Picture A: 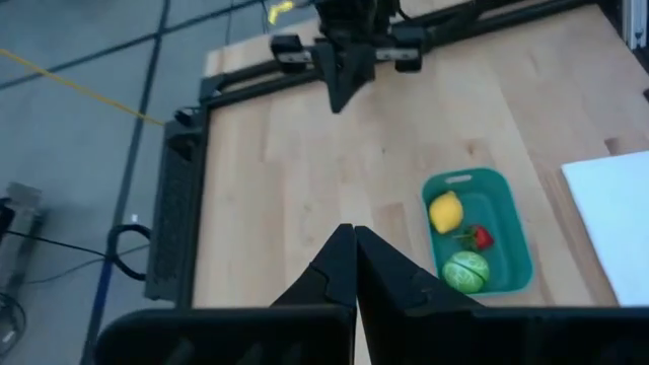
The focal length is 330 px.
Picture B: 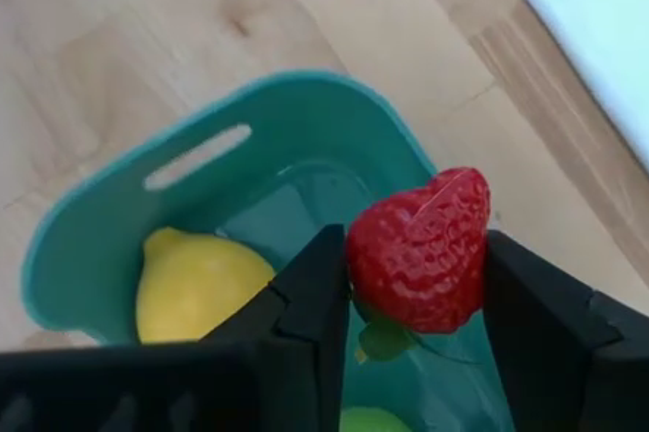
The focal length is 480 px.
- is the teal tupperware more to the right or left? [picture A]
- Right.
